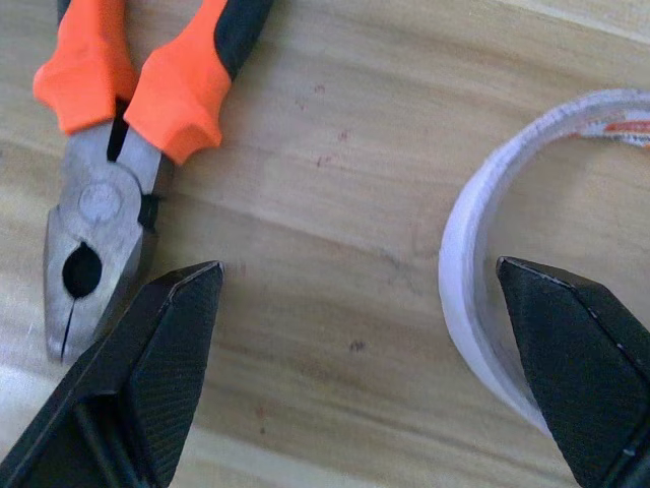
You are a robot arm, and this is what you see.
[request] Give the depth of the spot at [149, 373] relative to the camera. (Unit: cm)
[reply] 6.2
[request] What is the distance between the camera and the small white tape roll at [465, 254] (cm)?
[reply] 10.0
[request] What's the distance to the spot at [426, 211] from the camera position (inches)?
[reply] 4.2
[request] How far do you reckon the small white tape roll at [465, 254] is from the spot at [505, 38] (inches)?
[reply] 2.5
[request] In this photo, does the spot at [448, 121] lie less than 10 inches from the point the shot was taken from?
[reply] Yes.
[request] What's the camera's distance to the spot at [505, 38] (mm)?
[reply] 112
